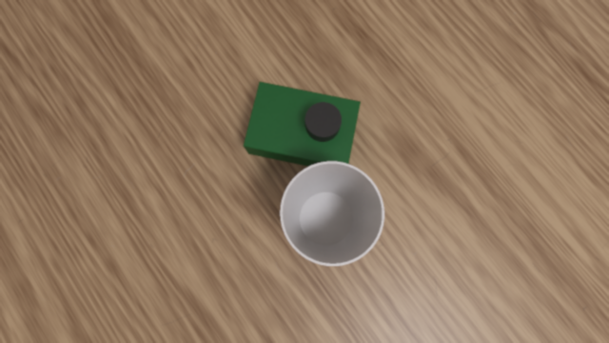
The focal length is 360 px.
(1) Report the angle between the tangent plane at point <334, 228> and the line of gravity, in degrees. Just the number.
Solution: 90
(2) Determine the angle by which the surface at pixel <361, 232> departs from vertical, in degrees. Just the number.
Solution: 11
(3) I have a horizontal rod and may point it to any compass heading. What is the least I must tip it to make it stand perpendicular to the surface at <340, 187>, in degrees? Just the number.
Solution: 14
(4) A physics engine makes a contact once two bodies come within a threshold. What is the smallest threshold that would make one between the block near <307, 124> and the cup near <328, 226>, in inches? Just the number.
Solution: 0.5
